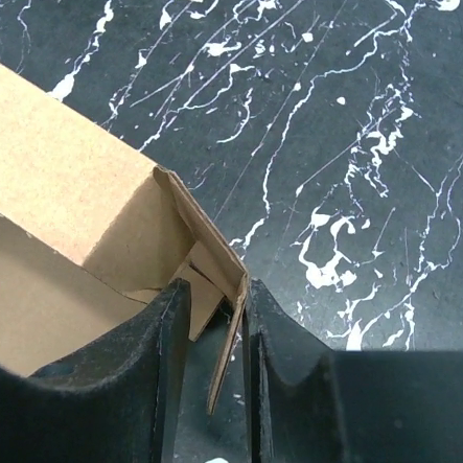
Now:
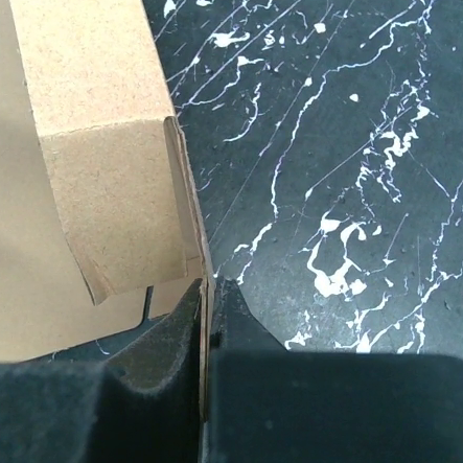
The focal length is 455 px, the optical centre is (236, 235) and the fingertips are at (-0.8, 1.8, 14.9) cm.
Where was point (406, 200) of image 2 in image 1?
[392, 195]
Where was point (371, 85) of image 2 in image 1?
[357, 89]
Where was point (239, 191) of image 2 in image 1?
[233, 189]
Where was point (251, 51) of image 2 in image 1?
[242, 59]
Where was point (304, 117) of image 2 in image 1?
[294, 119]
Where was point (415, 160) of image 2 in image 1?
[400, 158]
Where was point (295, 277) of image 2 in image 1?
[287, 269]
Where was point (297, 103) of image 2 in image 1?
[287, 107]
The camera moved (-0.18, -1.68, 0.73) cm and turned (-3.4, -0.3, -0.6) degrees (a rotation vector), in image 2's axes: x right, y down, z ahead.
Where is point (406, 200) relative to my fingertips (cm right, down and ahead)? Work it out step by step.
In image 1: (392, 195)
Lens distortion: small
With the camera's turn undone = (392, 195) rotated by (3.4, 0.3, 0.6) degrees = (396, 169)
Shift in y = 169 - 200 = -31 px
Pixels from centre = 169 - 235 = -66 px
Depth = (focal length * move down - pixels from centre * move ahead) / shift = (455 * (-1.68) - (-66) * 0.73) / (-31) = (-764.4 - (-48.18)) / (-31) = -716.22 / (-31) = 23.1 cm
Right of the camera = (x - centre x) * depth / focal length = (406 - 236) * 23.1 / 455 = 8.6 cm
Down from the camera = (y - centre y) * depth / focal length = (200 - 235) * 23.1 / 455 = -1.8 cm
From the fingertips = (right, down, depth) - fingertips = (8.6, -1.8, 23.1) - (-0.8, 1.8, 14.9) = (9.4, -3.6, 8.2) cm
Is that point where the fingertips would close? no
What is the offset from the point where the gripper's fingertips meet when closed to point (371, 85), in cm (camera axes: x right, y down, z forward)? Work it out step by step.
In image 1: (357, 89)
Lens distortion: small
With the camera's turn undone = (357, 89) rotated by (3.4, 0.3, 0.6) degrees = (364, 60)
Shift in y = 60 - 85 = -25 px
Pixels from centre = 60 - 235 = -175 px
Depth = (focal length * move down - pixels from centre * move ahead) / shift = (455 * (-1.68) - (-175) * 0.73) / (-25) = (-764.4 - (-127.75)) / (-25) = -636.65 / (-25) = 25.5 cm
Right of the camera = (x - centre x) * depth / focal length = (371 - 236) * 25.5 / 455 = 7.6 cm
Down from the camera = (y - centre y) * depth / focal length = (85 - 235) * 25.5 / 455 = -8.4 cm
From the fingertips = (right, down, depth) - fingertips = (7.6, -8.4, 25.5) - (-0.8, 1.8, 14.9) = (8.4, -10.2, 10.6) cm
Is that point where the fingertips would close? no
